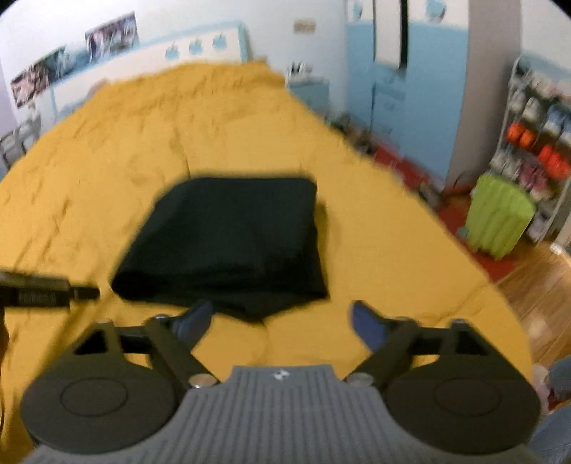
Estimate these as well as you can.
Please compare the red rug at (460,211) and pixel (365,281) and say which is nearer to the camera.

The closer one is pixel (365,281).

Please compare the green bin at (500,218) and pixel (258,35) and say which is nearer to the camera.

The closer one is the green bin at (500,218).

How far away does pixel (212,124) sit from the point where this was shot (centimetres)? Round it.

76 centimetres.

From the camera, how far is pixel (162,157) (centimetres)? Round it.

59 centimetres from the camera.

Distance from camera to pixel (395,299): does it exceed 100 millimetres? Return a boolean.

true

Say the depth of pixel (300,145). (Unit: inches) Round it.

22 inches, roughly.

